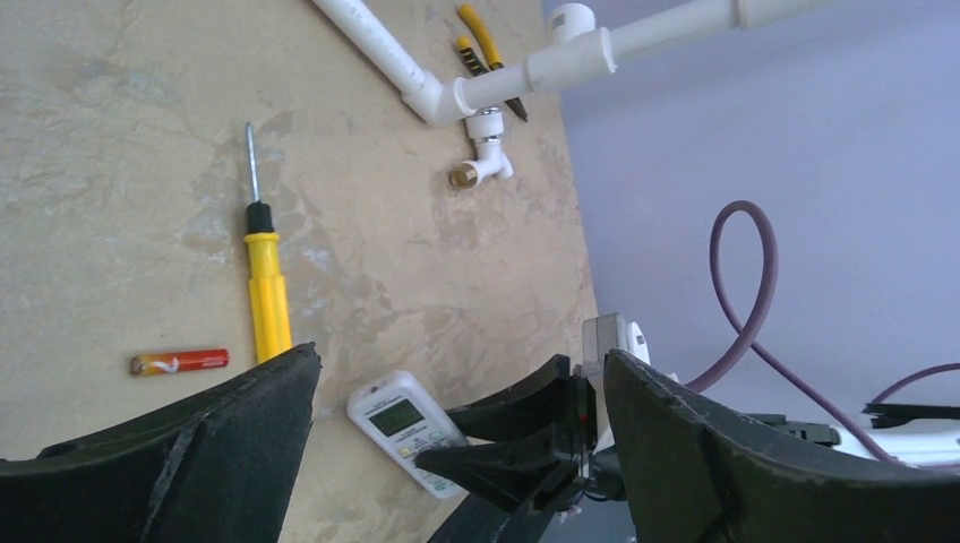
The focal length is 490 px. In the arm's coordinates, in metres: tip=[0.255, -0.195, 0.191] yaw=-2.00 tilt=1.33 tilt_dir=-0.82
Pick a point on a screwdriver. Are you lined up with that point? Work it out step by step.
Screwdriver: pixel (268, 283)
Where the gripper would land, going straight down: (176, 374)
Error right in the image ≈ 0.038 m
Error up in the image ≈ 0.055 m
Image right, in the arm's axes = (cos(yaw), sin(yaw)) = (cos(-2.00), sin(-2.00)) = (-0.416, -0.909)
Image up, in the arm's axes = (-sin(yaw), cos(yaw)) = (0.909, -0.416)
Move = error right * image right + error up * image up = 0.038 * (-0.416, -0.909) + 0.055 * (0.909, -0.416) = (0.034, -0.057) m
Target = tip + move = (0.255, -0.195) + (0.034, -0.057) = (0.289, -0.252) m
Length of the move = sqrt(0.034^2 + (-0.057)^2) = 0.066 m
Lined up (within 0.02 m)? 0.066 >= 0.02, so no
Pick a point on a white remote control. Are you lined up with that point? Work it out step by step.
White remote control: pixel (394, 412)
Where the gripper would land, going straight down: (176, 374)
Error right in the image ≈ 0.130 m
Error up in the image ≈ -0.017 m
Image right, in the arm's axes = (cos(yaw), sin(yaw)) = (cos(-2.00), sin(-2.00)) = (-0.416, -0.909)
Image up, in the arm's axes = (-sin(yaw), cos(yaw)) = (0.909, -0.416)
Move = error right * image right + error up * image up = 0.130 * (-0.416, -0.909) + (-0.017) * (0.909, -0.416) = (-0.070, -0.111) m
Target = tip + move = (0.255, -0.195) + (-0.070, -0.111) = (0.185, -0.306) m
Length of the move = sqrt((-0.070)^2 + (-0.111)^2) = 0.131 m
Lined up (within 0.02 m)? 0.131 >= 0.02, so no
